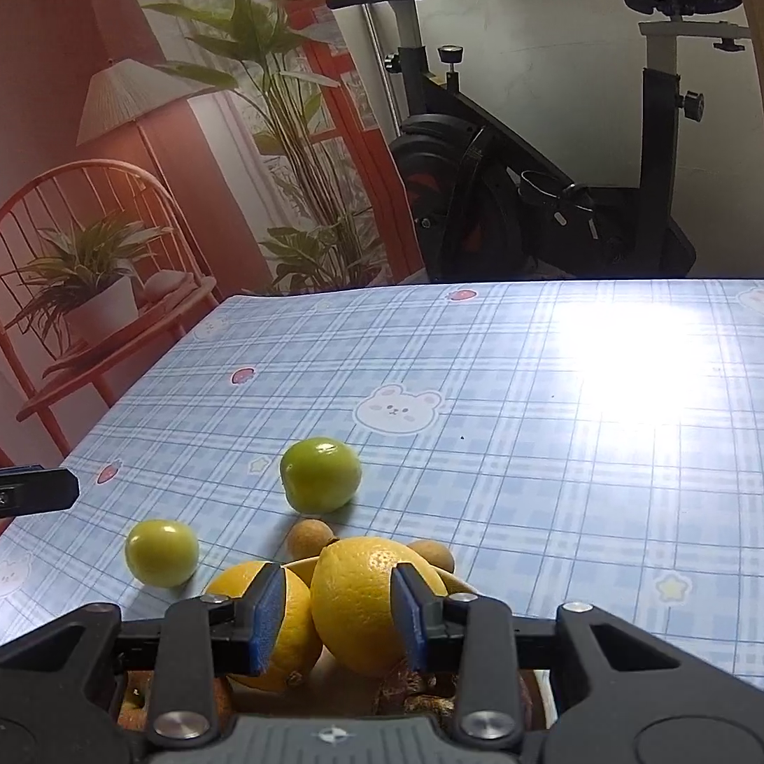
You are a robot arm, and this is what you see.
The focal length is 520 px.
1. Planning a pinch grasp on the green fruit at (320,469): how wide is it?
1.9 inches
2. What's the camera's distance to the green fruit at (320,469)?
12.0 inches
